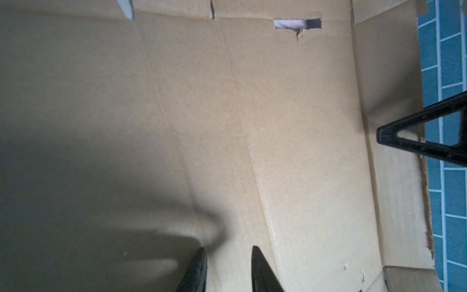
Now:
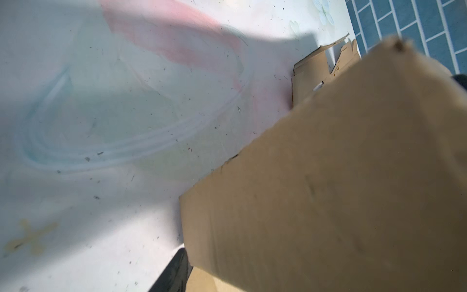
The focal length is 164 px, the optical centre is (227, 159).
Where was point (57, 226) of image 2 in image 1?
out of view
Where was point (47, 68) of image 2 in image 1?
out of view
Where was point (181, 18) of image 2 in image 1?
out of view
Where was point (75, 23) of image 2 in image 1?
out of view
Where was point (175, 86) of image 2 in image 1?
out of view
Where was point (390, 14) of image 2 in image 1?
[454, 37]
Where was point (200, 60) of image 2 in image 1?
out of view
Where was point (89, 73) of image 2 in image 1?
out of view
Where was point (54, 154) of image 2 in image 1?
out of view
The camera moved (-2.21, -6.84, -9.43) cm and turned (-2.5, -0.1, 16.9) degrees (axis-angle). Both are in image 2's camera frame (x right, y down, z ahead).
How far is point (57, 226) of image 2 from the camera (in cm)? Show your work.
Same point in image 1: out of view, so can't triangulate
Estimated depth ≈ 11.8 cm
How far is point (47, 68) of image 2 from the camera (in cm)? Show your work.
Same point in image 1: out of view, so can't triangulate
Estimated depth ≈ 12.8 cm
